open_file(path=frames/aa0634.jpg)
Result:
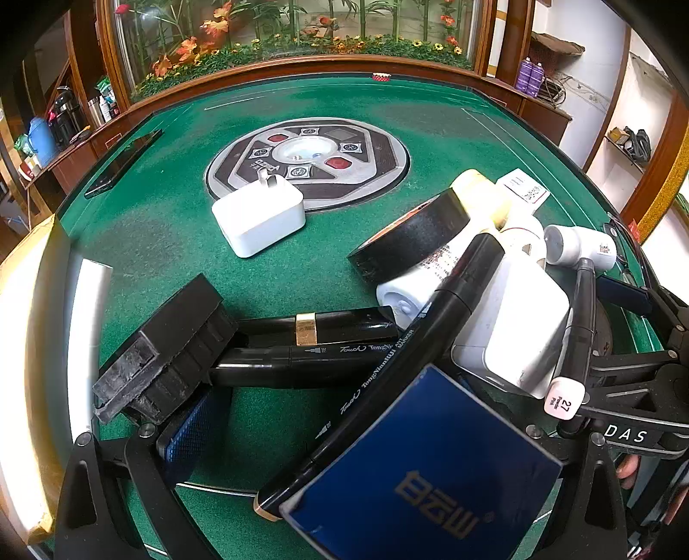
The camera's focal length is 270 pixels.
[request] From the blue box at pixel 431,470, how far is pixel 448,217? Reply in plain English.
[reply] The distance of the blue box at pixel 431,470 from pixel 448,217 is about 9.1 cm.
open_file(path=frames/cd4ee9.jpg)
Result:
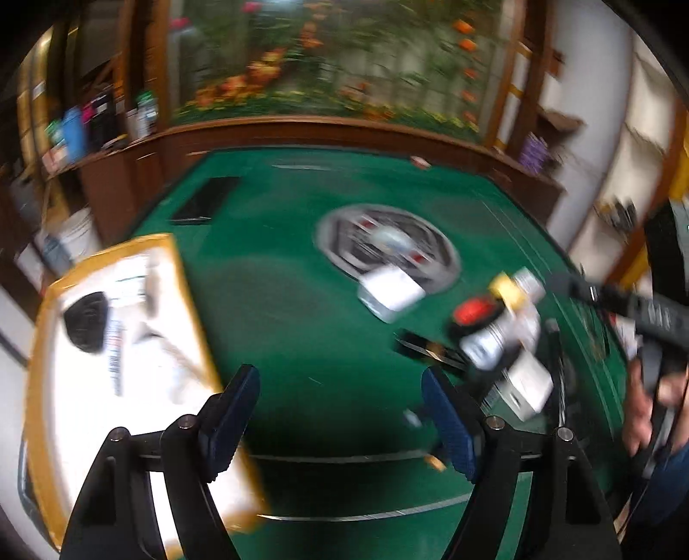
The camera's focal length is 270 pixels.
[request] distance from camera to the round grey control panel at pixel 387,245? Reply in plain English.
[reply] The z-distance from the camera to the round grey control panel at pixel 387,245 is 33.7 cm.
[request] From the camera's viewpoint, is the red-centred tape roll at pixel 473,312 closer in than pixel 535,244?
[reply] Yes.
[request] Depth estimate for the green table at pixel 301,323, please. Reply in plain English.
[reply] The green table at pixel 301,323 appears at a camera distance of 24.0 cm.
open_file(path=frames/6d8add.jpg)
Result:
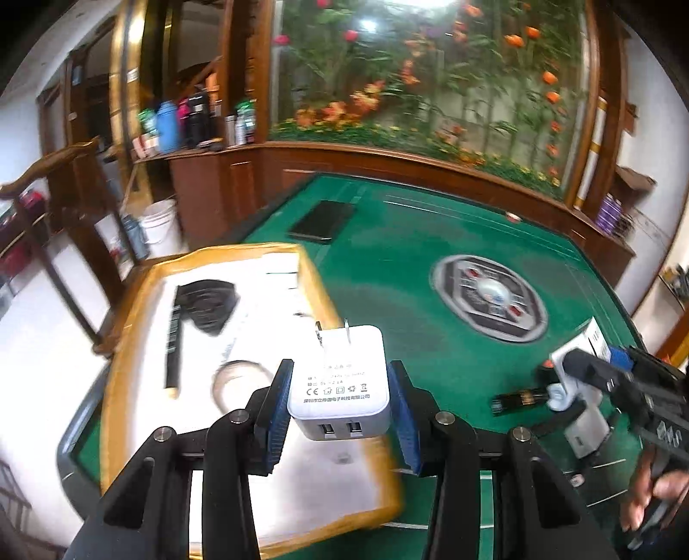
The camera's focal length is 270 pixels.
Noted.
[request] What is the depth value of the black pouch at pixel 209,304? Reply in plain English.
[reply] From the viewpoint of this photo, the black pouch at pixel 209,304 is 23.9 cm away.
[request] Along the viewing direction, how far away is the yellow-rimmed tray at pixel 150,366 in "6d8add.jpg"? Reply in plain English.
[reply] The image puts the yellow-rimmed tray at pixel 150,366 in "6d8add.jpg" at a depth of 19.5 cm.
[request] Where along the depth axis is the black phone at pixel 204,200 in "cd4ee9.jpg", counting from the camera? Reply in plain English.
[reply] The black phone at pixel 204,200 in "cd4ee9.jpg" appears at a camera distance of 37.0 cm.
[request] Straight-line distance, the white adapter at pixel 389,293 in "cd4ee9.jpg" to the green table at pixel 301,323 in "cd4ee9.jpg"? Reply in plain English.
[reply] A string stretched from the white adapter at pixel 389,293 in "cd4ee9.jpg" to the green table at pixel 301,323 in "cd4ee9.jpg" would measure 8.7 cm.
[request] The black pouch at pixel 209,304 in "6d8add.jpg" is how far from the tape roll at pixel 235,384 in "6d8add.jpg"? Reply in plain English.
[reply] Measured in 3D, the distance from the tape roll at pixel 235,384 in "6d8add.jpg" to the black pouch at pixel 209,304 in "6d8add.jpg" is 8.5 cm.
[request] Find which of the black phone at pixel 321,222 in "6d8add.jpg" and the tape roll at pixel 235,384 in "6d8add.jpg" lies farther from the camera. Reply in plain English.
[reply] Looking at the black phone at pixel 321,222 in "6d8add.jpg" and the tape roll at pixel 235,384 in "6d8add.jpg", the one further back is the black phone.
